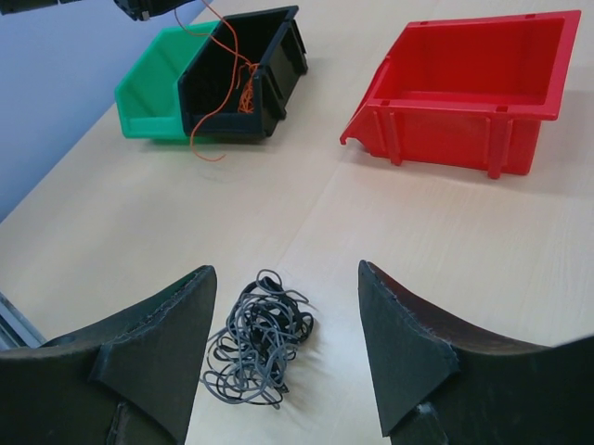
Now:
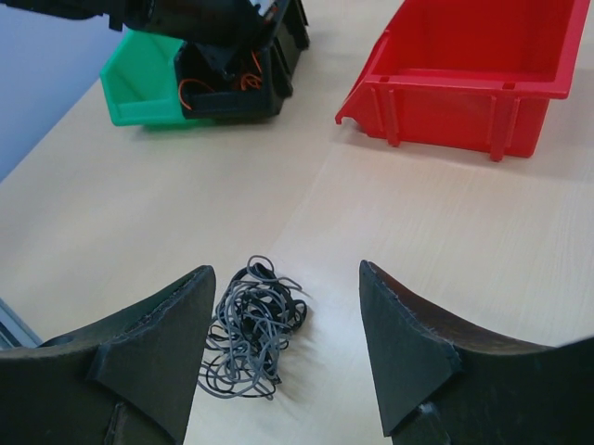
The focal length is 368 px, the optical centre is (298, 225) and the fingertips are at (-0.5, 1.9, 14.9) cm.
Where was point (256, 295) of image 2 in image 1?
[265, 308]
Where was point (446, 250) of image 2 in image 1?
[448, 263]
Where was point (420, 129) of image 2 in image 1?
[421, 149]
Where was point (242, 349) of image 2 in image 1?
[251, 358]
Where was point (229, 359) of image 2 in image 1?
[238, 369]
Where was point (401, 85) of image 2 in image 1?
[401, 108]
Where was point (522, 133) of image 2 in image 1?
[518, 152]
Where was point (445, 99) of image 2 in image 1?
[443, 121]
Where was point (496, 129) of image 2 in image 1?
[492, 148]
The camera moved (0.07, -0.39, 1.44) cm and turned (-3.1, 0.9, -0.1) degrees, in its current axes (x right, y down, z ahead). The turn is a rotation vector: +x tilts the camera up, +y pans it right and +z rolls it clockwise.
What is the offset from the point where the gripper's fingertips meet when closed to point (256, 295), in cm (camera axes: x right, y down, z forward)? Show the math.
Match in image 1: (265, 308)
Lens distortion: small
With the camera's turn undone = (265, 308) rotated by (3.1, -0.9, 0.1) degrees = (259, 287)
Shift in y = 287 - 295 = -8 px, too small to triangulate
Depth by eye: about 28.0 cm
Right of the camera = (x - centre x) * depth / focal length = (256 - 298) * 28.0 / 368 = -3.2 cm
Down from the camera = (y - centre y) * depth / focal length = (295 - 225) * 28.0 / 368 = 5.3 cm
From the fingertips = (right, down, depth) - fingertips = (-3.2, 5.3, 28.0) - (-0.5, 1.9, 14.9) = (-2.7, 3.4, 13.1) cm
Between the fingers? no
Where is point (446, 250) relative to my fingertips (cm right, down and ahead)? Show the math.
Match in image 1: (448, 263)
Lens distortion: small
With the camera's turn undone = (448, 263) rotated by (3.1, -0.9, 0.1) degrees = (441, 243)
Shift in y = 243 - 250 = -7 px, too small to triangulate
Depth by eye: about 28.4 cm
Right of the camera = (x - centre x) * depth / focal length = (446 - 298) * 28.4 / 368 = 11.4 cm
Down from the camera = (y - centre y) * depth / focal length = (250 - 225) * 28.4 / 368 = 1.9 cm
From the fingertips = (right, down, depth) - fingertips = (11.4, 1.9, 28.4) - (-0.5, 1.9, 14.9) = (11.9, 0.0, 13.5) cm
Between the fingers? no
